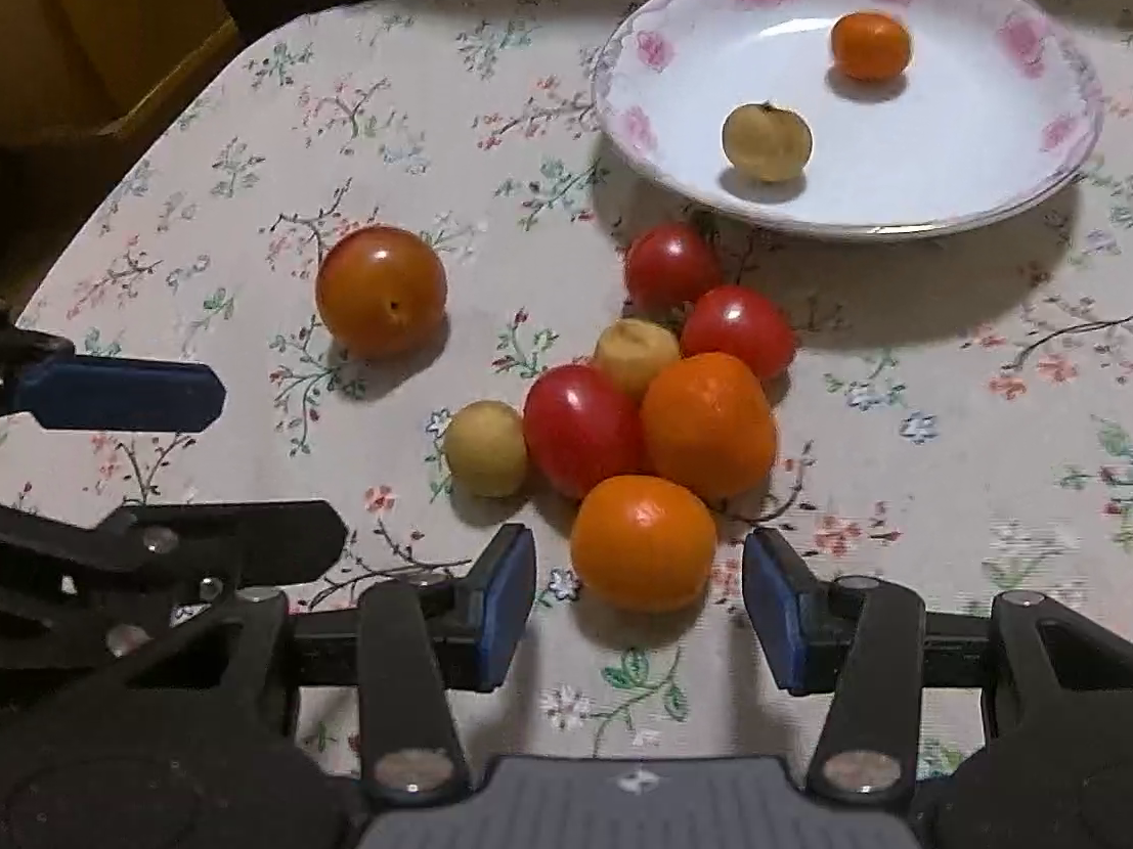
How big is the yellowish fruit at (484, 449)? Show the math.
True size ≈ 2.6 cm
Endpoints: (478, 401), (490, 497)
Size in the image = √((490 − 478)² + (497 − 401)²) = 97 px
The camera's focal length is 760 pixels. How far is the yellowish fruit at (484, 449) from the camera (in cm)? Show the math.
Distance = focal length × true size / size in the image = 760 × 2.6 / 97 = 20.4 cm
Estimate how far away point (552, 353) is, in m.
0.232
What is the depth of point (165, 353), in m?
0.257
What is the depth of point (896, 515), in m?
0.185
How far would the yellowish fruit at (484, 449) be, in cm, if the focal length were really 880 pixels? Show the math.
Distance = focal length × true size / size in the image = 880 × 2.6 / 97 = 23.6 cm
